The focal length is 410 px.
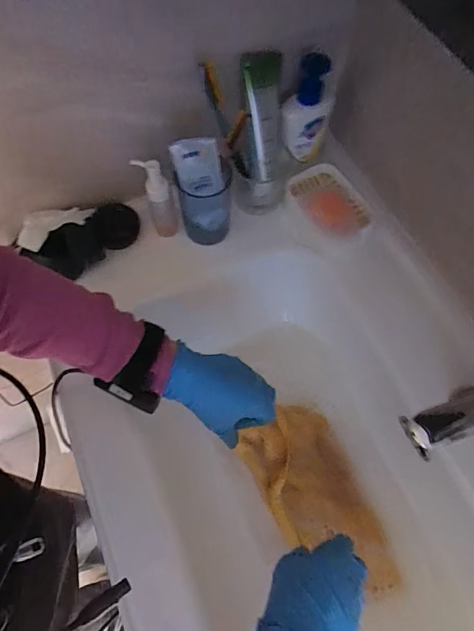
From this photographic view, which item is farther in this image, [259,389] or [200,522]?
[200,522]

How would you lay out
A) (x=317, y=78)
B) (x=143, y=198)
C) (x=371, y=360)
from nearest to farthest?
(x=317, y=78)
(x=143, y=198)
(x=371, y=360)

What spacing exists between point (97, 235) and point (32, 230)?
0.080 m

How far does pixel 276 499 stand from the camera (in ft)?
1.814

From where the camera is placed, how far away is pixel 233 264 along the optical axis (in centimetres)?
56.1

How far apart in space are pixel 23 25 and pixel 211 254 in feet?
1.041

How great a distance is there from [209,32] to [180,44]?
37 mm

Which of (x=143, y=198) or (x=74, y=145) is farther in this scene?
(x=143, y=198)

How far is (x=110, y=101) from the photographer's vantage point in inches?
17.28

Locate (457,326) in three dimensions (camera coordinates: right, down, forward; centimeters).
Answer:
(33.5, 1.7, 62.2)

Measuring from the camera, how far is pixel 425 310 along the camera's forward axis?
2.023ft

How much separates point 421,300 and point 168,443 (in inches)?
16.60

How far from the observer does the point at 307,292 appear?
1.972 ft

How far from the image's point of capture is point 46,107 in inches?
16.25

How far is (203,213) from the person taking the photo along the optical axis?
0.524 m

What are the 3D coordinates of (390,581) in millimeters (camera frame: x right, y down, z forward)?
(193, 335, 515)

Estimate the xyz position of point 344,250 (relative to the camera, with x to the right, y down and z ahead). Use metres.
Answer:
(0.151, -0.091, 0.570)

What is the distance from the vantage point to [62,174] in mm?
497

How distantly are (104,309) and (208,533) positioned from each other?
33.9 cm

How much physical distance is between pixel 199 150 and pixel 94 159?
0.447 feet

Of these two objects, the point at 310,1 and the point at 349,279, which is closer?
the point at 310,1

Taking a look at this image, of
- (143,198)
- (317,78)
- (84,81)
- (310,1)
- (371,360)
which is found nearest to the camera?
(84,81)

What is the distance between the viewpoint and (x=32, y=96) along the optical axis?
39.5 cm
